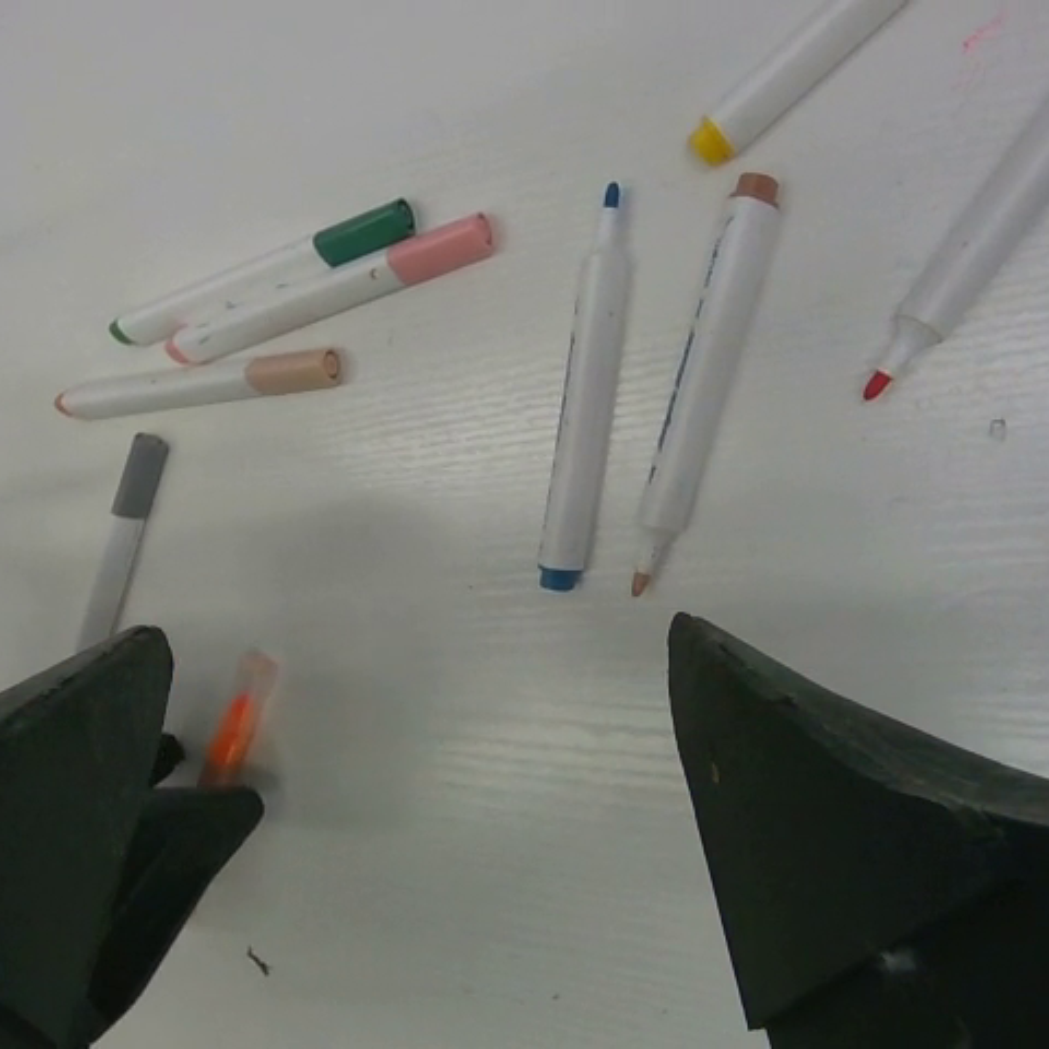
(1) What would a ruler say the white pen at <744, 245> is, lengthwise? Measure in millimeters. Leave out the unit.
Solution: 114
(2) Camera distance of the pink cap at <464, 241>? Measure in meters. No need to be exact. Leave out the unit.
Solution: 0.25
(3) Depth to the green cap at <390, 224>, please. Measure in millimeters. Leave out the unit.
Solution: 259
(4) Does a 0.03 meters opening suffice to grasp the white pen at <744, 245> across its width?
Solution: Yes.
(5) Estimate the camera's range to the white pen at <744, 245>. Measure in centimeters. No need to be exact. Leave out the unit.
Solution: 22
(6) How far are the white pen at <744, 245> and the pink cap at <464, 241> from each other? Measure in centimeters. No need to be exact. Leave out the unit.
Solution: 8
